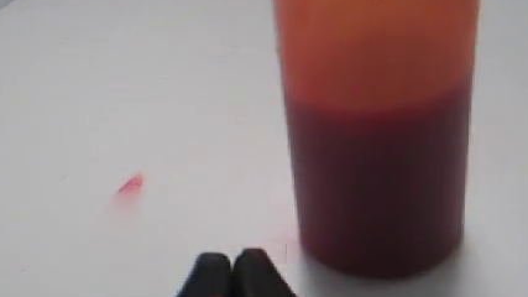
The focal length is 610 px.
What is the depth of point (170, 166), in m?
0.336
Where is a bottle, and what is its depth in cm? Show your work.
Pixel: (376, 73)
Endpoints: (282, 82), (471, 82)
Span in the image = 471 - 282 = 189 px
True span: about 6.4 cm
Depth = focal length * true span / span in the image = 610 * 6.4 / 189 = 20.7 cm
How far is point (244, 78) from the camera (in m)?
0.408
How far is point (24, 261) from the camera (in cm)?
29.1
